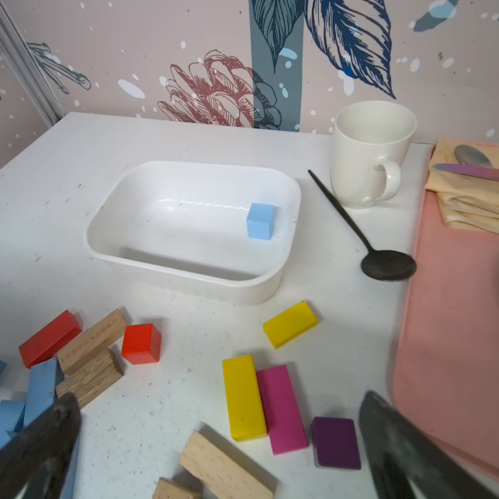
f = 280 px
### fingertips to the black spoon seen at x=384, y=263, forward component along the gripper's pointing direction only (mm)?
198 millimetres

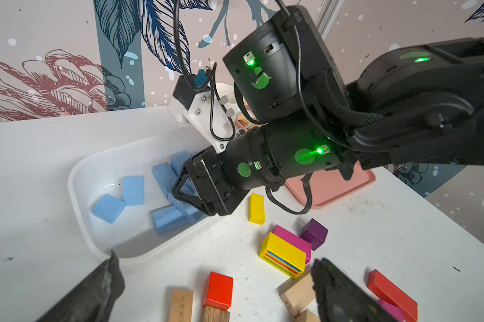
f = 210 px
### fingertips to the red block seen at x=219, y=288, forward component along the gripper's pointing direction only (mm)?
83 millimetres

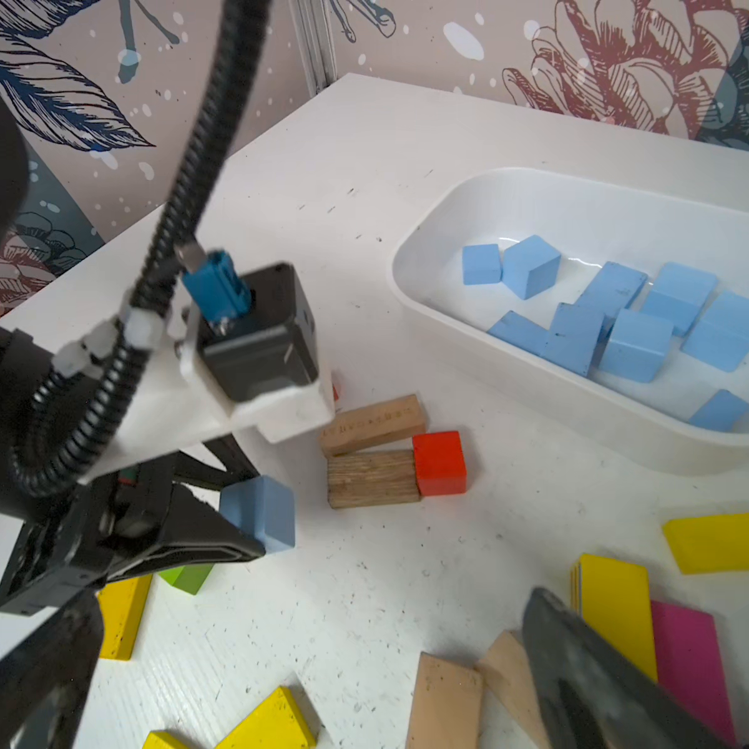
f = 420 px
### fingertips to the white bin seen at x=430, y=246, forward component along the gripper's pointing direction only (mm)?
302 millimetres

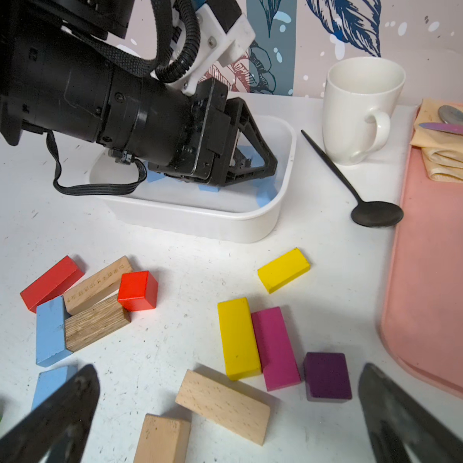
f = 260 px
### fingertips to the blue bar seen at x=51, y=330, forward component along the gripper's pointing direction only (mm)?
128 millimetres

